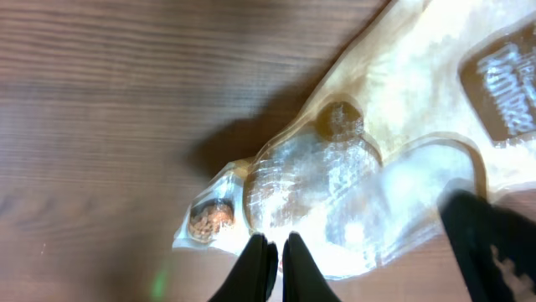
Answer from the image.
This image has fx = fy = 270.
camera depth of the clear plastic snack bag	13.0 centimeters
